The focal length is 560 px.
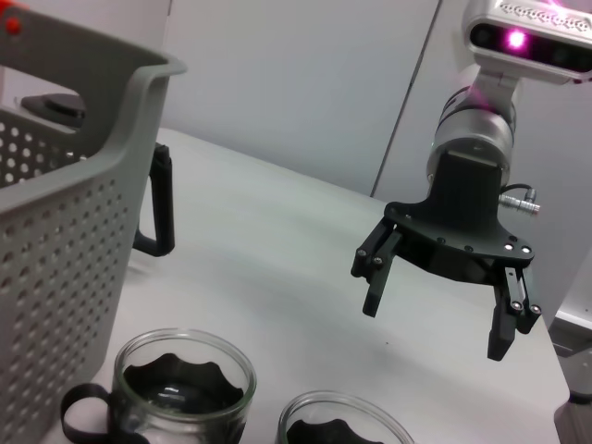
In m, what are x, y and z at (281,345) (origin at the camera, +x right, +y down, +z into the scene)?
(-0.007, 0.092, 0.435)

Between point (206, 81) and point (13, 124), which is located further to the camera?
point (206, 81)

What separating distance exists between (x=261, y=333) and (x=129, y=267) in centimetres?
13.0

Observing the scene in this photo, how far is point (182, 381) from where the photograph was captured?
1.084ft

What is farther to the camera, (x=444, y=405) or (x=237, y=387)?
(x=444, y=405)

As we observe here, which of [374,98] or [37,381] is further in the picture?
[374,98]

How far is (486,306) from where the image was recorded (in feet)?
1.990

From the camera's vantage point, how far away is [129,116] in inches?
9.61

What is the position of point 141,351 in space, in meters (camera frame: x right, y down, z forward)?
(-0.084, 0.071, 0.319)

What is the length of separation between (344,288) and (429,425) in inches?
7.31

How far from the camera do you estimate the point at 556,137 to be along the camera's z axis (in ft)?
2.694

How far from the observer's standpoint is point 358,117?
892 millimetres

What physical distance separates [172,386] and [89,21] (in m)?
0.510

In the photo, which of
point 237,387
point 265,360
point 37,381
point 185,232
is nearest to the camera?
point 37,381

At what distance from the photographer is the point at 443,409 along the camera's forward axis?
41.5 cm

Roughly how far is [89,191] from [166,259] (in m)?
0.277

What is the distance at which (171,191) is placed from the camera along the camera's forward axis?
17.90 inches

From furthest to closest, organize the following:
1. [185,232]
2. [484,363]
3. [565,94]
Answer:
1. [565,94]
2. [185,232]
3. [484,363]

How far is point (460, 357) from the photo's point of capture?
0.492 m

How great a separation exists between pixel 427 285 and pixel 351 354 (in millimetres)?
201

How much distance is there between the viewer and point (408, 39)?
2.754 ft

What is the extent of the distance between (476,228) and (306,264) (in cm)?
24.9

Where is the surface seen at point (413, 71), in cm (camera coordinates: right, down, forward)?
(18.5, -23.3, 85.4)
